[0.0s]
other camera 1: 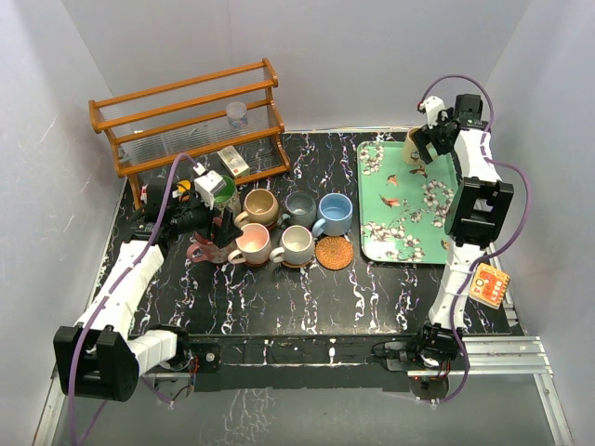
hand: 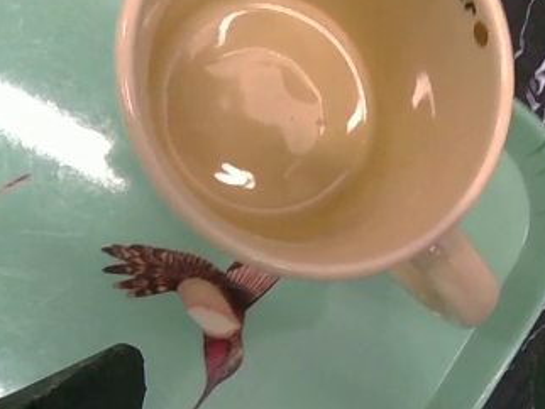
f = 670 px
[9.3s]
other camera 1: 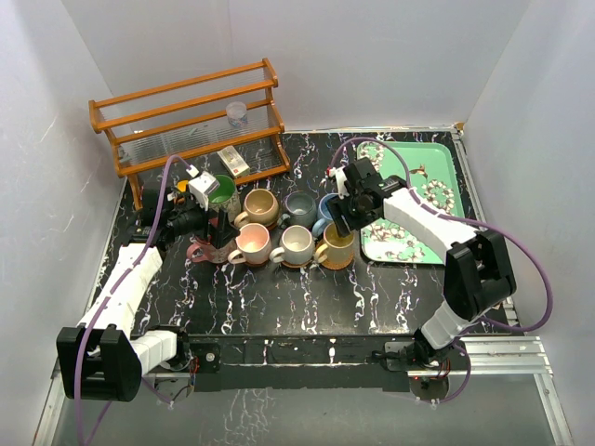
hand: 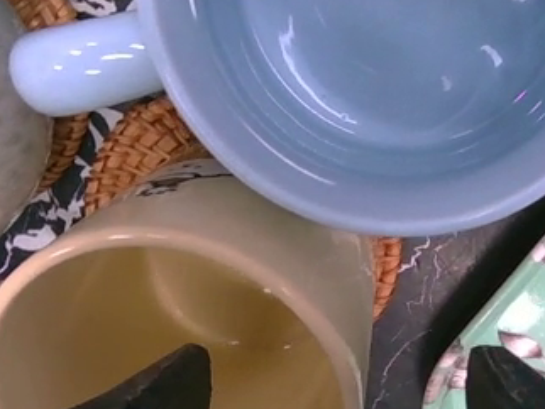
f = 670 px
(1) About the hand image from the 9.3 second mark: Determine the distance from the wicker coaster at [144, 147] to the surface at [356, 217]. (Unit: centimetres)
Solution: 11.4 cm
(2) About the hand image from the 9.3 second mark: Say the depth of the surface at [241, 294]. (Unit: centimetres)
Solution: 22.6 cm
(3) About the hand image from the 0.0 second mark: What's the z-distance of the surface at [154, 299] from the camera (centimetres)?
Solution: 22.6 cm
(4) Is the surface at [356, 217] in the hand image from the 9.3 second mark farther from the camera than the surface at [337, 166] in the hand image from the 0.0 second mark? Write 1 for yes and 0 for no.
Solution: 0
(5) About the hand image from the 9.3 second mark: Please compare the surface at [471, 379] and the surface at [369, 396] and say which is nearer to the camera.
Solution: the surface at [471, 379]
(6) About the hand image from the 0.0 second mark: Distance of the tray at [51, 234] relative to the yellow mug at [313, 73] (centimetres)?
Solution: 9.7 cm
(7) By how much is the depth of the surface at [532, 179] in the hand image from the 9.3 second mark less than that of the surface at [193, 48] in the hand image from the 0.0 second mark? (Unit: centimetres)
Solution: 9.8 cm
